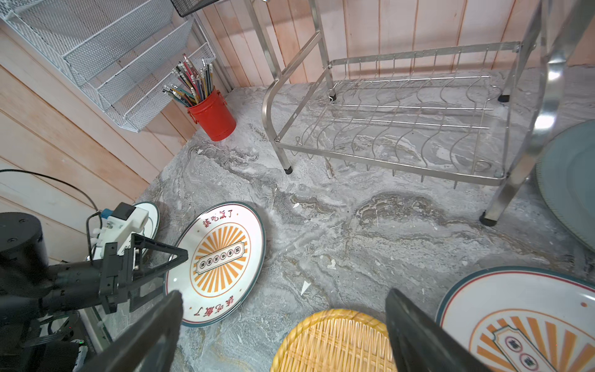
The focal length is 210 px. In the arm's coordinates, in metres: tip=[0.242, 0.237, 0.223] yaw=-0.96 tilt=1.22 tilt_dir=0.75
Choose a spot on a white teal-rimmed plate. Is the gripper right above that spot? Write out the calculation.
White teal-rimmed plate: at (224, 239)
Spot straight below the gripper: (346, 348)
Error right in the picture ≈ -0.197 m
Error up in the picture ≈ 0.165 m
Picture right, in the arm's axes = (cos(yaw), sin(yaw)) = (cos(-0.96), sin(-0.96)) = (0.574, -0.819)
Picture up, in the arm's axes = (-sin(yaw), cos(yaw)) = (0.819, 0.574)
Move = error right × picture right + error up × picture up = -0.197 × (0.574, -0.819) + 0.165 × (0.819, 0.574) = (0.022, 0.256) m
Goal = tip + move = (0.242, 0.237) + (0.022, 0.256) = (0.264, 0.493) m
Distance to move = √(0.022² + 0.256²) = 0.257 m
Lined up (within 0.02 m)? 0.257 ≥ 0.02, so no
